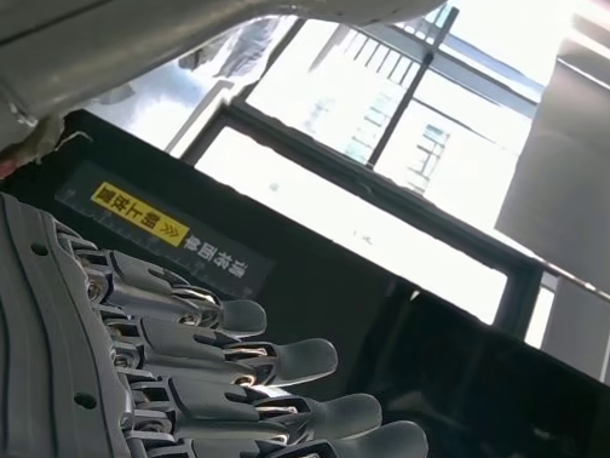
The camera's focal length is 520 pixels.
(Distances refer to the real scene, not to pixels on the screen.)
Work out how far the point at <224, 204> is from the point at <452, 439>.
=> 0.275 m
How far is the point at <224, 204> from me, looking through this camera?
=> 0.469 m
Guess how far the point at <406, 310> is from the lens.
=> 0.449 m
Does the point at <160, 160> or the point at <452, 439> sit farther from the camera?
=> The point at <160, 160>
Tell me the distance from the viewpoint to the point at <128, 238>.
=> 0.444 m
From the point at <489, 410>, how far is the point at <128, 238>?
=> 0.333 m
